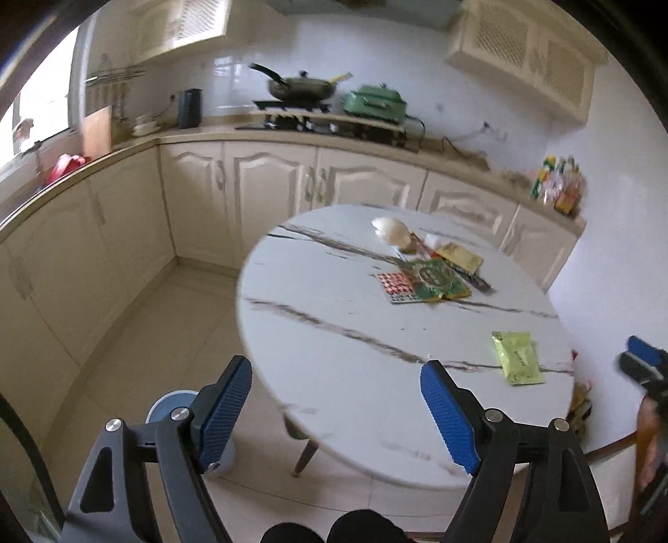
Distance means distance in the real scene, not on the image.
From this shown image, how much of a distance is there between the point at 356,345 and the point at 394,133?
112.3cm

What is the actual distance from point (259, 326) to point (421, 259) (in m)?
0.31

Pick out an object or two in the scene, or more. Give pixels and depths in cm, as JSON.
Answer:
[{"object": "round white marble table", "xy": [334, 318], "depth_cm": 33.3}, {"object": "wok", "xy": [301, 85], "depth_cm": 86.5}, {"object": "light green wrapper", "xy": [518, 357], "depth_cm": 31.3}, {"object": "crumpled white tissue", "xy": [390, 229], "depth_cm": 47.0}]

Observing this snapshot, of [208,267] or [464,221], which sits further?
[208,267]

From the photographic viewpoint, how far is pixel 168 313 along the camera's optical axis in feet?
3.72

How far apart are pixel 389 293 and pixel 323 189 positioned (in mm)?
761

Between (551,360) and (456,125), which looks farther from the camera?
(456,125)

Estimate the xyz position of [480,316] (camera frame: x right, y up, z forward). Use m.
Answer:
(0.228, -0.036, 0.373)

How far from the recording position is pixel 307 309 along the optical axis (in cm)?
33.8

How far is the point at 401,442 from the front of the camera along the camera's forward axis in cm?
22.1

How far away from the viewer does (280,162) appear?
0.96 m

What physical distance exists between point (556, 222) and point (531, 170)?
1.325 feet

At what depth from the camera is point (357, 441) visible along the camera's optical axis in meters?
0.22

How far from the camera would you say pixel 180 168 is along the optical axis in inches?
40.67

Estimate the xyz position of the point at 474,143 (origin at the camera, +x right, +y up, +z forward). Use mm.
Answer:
(780, 848, 1169)

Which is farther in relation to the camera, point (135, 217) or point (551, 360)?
point (135, 217)

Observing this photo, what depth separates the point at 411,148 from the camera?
0.98 m

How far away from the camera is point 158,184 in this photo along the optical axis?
1.03 metres
